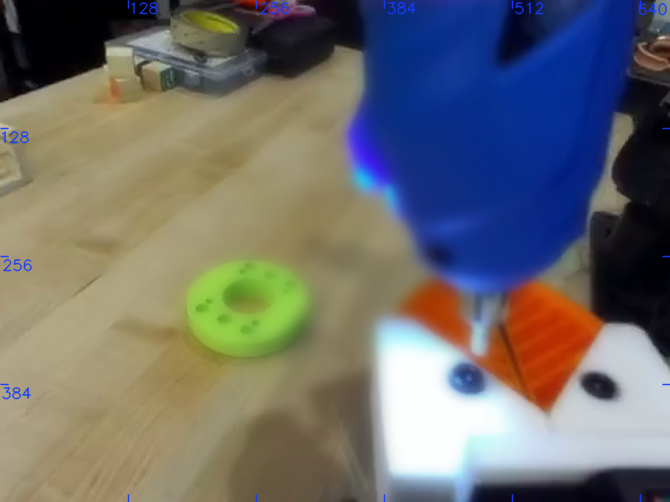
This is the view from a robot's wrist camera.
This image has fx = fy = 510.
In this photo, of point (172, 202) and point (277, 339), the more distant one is point (172, 202).
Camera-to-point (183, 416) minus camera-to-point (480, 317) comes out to 18 cm.
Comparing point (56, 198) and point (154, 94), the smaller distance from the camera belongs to point (56, 198).
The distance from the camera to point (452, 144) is 8 cm.
